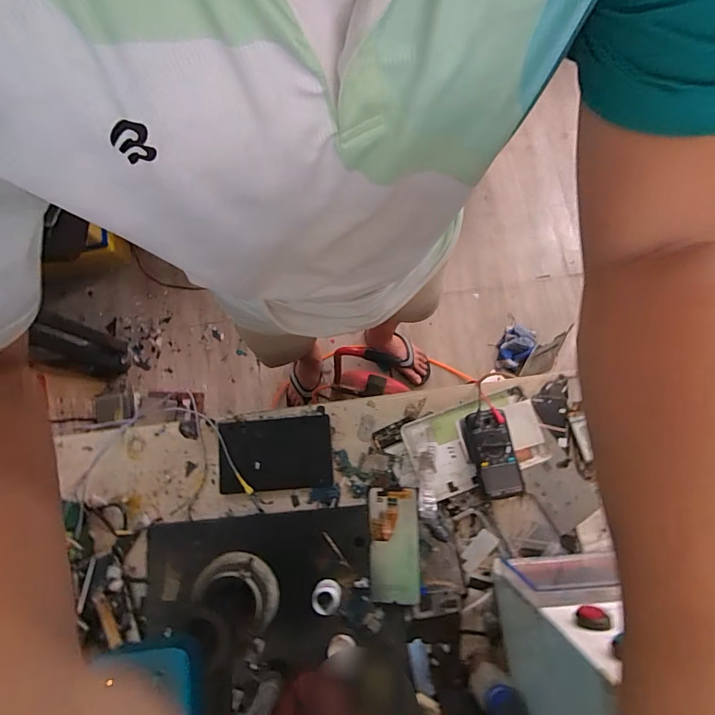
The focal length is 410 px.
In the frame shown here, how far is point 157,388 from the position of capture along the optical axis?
1444 mm

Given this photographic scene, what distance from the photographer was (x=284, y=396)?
141.3 centimetres

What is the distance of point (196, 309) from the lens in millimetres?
1488

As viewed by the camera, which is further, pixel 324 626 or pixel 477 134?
pixel 324 626

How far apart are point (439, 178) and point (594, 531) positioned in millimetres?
584

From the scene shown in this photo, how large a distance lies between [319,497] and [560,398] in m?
0.41

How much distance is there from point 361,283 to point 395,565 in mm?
421

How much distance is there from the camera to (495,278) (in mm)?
1510

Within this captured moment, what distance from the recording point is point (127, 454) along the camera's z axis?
679 mm

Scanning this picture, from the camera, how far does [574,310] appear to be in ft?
4.80

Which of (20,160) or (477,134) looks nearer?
(20,160)

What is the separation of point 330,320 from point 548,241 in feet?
3.96

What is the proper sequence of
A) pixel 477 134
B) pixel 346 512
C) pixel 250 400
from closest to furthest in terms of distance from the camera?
pixel 477 134
pixel 346 512
pixel 250 400

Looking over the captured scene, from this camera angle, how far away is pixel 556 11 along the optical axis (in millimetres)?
196

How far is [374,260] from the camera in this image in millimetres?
386

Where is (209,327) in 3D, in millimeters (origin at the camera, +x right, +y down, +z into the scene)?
(-528, -106, 1482)

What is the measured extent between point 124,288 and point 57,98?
60.71 inches

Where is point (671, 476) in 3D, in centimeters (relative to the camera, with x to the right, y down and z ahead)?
(16.2, 6.2, 21.3)

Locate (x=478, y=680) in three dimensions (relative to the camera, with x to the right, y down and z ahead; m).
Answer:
(0.167, 0.446, 0.573)

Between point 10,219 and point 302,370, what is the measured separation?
118.7 centimetres

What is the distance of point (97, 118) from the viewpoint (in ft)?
0.61

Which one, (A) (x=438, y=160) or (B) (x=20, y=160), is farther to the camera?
(A) (x=438, y=160)

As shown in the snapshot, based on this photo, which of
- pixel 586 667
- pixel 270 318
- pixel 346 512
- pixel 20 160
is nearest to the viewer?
pixel 20 160
